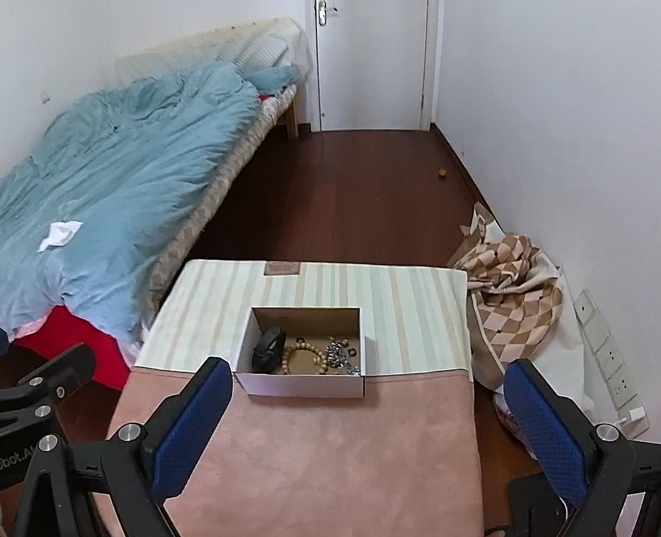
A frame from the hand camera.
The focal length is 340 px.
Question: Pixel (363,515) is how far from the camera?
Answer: 33.8 centimetres

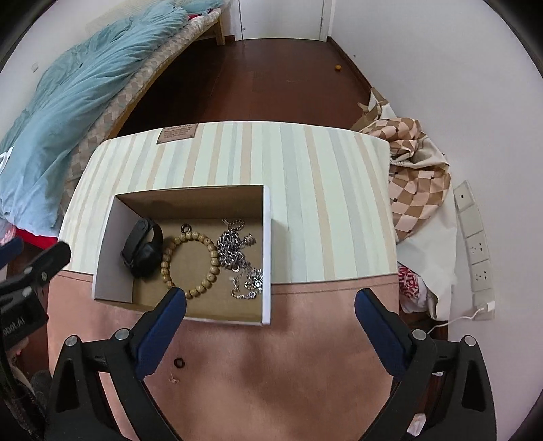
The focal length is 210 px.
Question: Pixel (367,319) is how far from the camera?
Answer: 9.1 centimetres

